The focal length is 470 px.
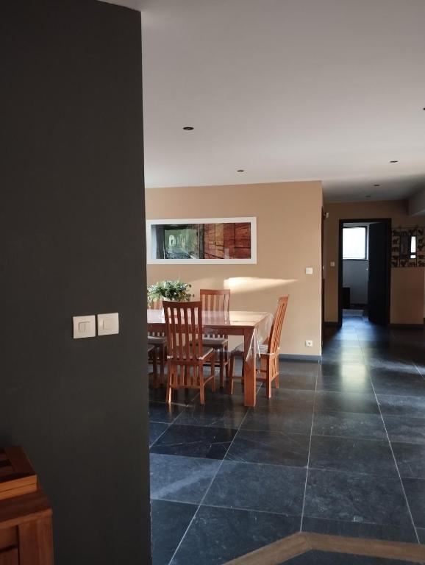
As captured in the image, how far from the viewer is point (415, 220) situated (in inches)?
353

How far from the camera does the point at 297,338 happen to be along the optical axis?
6.45 m

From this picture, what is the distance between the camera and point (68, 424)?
185 cm

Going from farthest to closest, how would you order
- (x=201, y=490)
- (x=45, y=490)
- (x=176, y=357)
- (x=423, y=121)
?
(x=176, y=357)
(x=423, y=121)
(x=201, y=490)
(x=45, y=490)

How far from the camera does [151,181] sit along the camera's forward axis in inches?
249

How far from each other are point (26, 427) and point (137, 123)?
1294 mm

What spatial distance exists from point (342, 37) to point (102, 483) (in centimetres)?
226

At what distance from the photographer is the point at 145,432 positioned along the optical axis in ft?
6.82

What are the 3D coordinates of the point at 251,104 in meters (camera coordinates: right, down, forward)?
(0.26, -1.19, 3.14)

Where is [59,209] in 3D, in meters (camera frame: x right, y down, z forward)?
(-0.58, -0.28, 1.81)

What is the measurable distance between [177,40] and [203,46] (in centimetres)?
13

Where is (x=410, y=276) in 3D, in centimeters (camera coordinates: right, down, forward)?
(381, -11, 906)

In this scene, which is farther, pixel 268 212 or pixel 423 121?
pixel 268 212

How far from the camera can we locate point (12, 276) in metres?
1.71

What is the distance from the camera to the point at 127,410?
2020 millimetres

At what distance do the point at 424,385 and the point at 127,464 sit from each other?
4.12m

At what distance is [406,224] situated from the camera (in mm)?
9008

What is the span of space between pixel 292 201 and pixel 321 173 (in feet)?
2.23

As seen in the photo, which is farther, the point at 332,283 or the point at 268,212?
the point at 332,283

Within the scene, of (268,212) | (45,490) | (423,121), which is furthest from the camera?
(268,212)

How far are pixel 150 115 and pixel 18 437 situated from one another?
2.48 m

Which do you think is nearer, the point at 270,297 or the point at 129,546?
the point at 129,546

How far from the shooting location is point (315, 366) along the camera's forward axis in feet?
19.9
